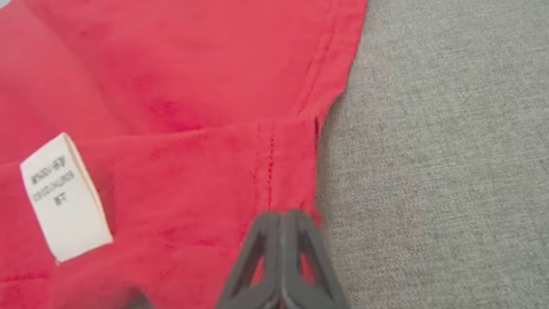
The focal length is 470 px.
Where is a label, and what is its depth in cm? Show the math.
Position in the image: (65, 198)
Edge pixels: (43, 145), (85, 251)
Size in the image = √((85 - 43)² + (251 - 145)²) = 114 px
Physical size ≈ 3.4 cm
Depth = focal length · physical size / size in the image = 470 · 3.4 / 114 = 14.0 cm
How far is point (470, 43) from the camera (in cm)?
19.6
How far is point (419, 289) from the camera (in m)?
0.133
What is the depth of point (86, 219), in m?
0.143
